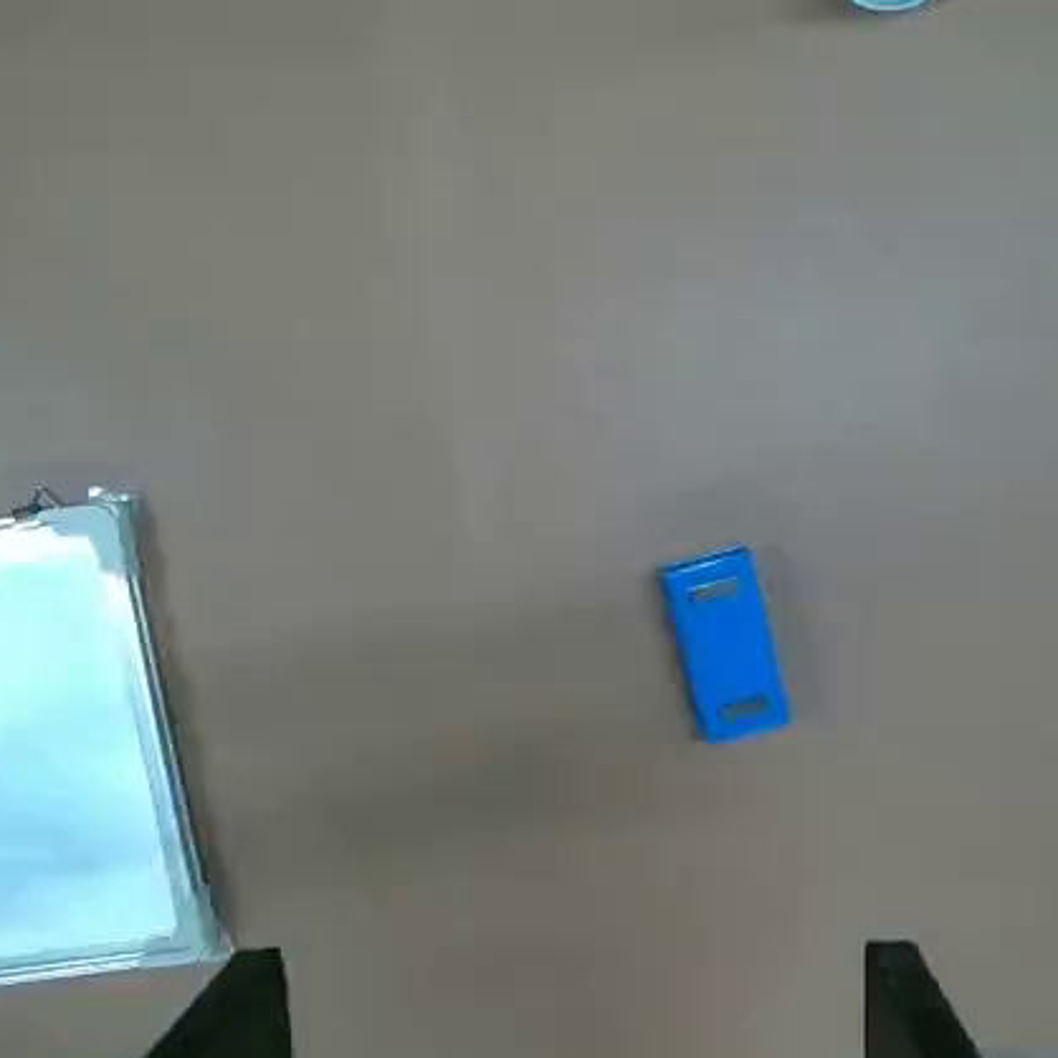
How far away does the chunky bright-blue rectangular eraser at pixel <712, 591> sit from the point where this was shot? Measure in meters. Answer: 0.568
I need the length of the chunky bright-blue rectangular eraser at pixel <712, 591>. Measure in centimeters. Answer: 10.7
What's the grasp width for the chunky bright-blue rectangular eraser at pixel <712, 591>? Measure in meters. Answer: 0.053
